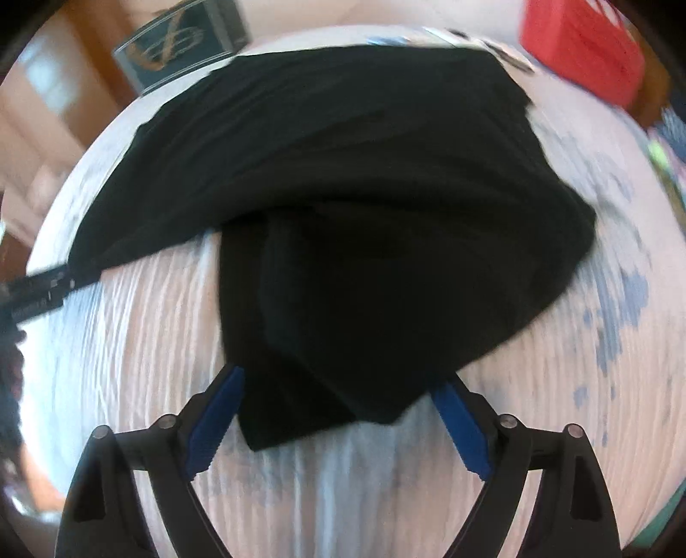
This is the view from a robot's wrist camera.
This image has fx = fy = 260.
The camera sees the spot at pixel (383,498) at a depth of 9.6 cm.
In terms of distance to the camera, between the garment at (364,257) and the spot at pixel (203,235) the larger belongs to the spot at pixel (203,235).
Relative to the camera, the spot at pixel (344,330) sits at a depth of 11.6 cm.
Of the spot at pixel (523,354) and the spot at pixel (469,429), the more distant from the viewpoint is the spot at pixel (523,354).
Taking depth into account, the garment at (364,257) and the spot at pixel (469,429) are 9.0 cm apart.
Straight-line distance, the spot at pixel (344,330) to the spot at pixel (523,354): 9.7 cm.
